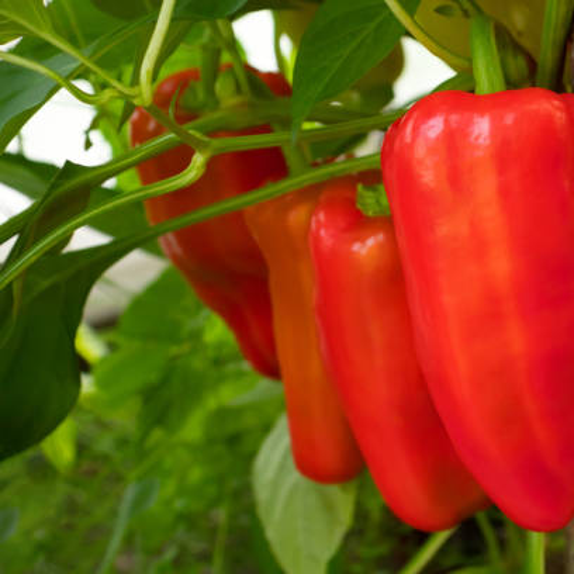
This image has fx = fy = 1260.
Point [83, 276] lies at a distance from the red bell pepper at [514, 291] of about 6.5 inches.
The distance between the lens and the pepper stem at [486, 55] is 15.3 inches.
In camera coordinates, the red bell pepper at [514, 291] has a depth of 14.6 inches.
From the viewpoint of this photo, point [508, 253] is 14.5 inches away.
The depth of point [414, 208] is 14.8 inches.
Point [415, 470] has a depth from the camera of 16.9 inches.
